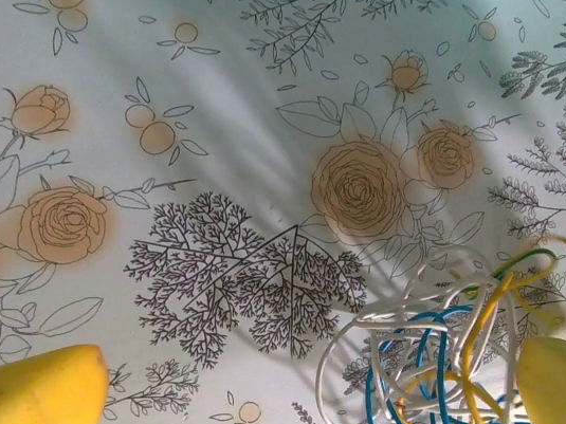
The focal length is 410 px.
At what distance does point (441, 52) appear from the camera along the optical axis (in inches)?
6.91

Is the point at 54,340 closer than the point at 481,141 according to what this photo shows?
Yes

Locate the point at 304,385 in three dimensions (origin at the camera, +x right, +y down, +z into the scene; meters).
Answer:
(0.008, 0.062, 0.148)

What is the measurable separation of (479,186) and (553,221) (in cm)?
3.9

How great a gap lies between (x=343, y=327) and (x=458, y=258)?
0.056 m

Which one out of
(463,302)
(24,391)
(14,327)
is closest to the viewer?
(24,391)

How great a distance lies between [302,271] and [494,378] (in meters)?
0.090

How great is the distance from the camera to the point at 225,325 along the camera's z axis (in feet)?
0.478

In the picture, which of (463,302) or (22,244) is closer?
(22,244)

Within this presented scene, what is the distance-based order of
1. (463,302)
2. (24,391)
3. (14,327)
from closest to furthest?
1. (24,391)
2. (14,327)
3. (463,302)

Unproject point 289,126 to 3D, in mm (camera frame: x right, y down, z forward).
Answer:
(3, -33, 159)

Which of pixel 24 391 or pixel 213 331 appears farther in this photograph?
pixel 213 331

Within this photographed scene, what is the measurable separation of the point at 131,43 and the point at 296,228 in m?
0.091

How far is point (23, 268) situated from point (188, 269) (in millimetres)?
52

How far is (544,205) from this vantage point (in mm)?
175

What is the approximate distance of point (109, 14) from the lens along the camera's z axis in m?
0.152

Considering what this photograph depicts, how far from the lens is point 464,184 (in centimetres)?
16.9

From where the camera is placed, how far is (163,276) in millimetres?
144

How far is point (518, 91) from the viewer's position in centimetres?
18.0

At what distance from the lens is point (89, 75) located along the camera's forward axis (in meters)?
0.148

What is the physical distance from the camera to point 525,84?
18.1cm

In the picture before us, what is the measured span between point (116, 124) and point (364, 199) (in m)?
0.095

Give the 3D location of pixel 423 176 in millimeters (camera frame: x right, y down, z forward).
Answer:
(58, -15, 166)
